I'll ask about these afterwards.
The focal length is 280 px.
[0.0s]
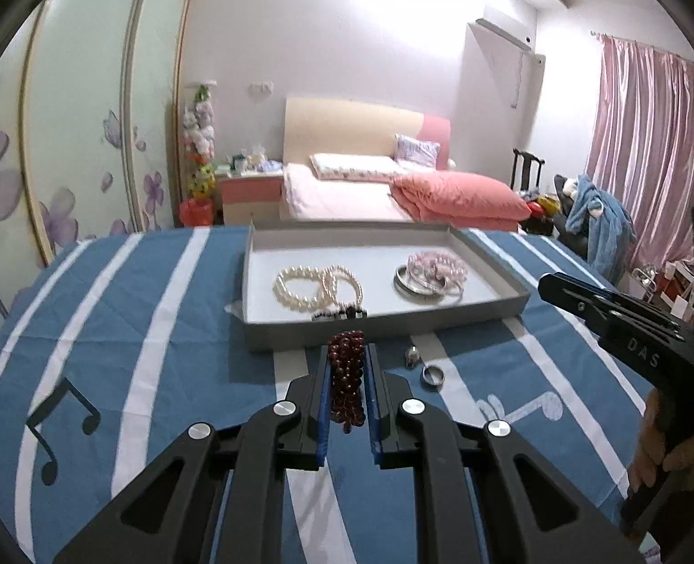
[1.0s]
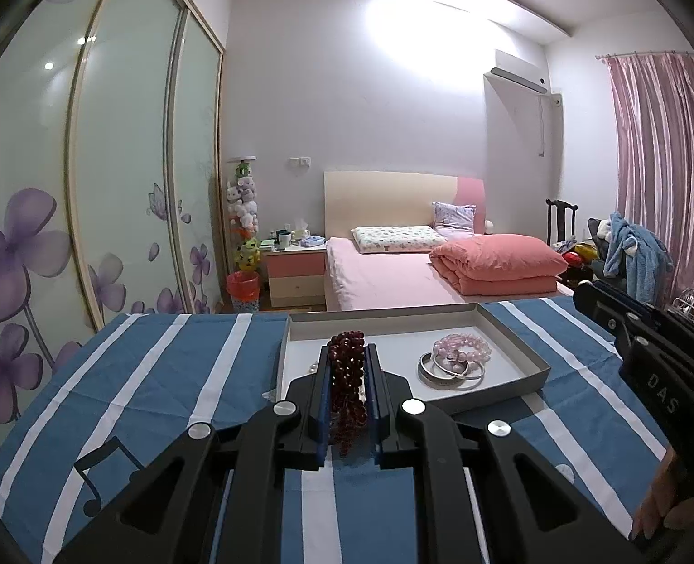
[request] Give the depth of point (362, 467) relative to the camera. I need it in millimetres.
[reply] 210 mm
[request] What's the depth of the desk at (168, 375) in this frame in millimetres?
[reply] 310 mm
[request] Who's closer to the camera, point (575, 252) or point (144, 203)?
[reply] point (144, 203)
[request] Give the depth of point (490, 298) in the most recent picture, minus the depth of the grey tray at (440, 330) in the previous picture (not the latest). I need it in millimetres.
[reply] 986 mm
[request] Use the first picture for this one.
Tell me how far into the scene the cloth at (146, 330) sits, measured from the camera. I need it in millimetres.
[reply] 222 mm
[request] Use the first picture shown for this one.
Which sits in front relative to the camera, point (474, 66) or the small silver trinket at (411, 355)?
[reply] the small silver trinket at (411, 355)
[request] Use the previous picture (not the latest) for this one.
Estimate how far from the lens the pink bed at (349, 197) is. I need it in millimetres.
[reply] 1531 mm
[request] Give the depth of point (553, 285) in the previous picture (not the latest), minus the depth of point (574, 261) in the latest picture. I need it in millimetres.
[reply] -1590 mm
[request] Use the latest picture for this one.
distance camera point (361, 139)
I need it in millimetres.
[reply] 2100 mm
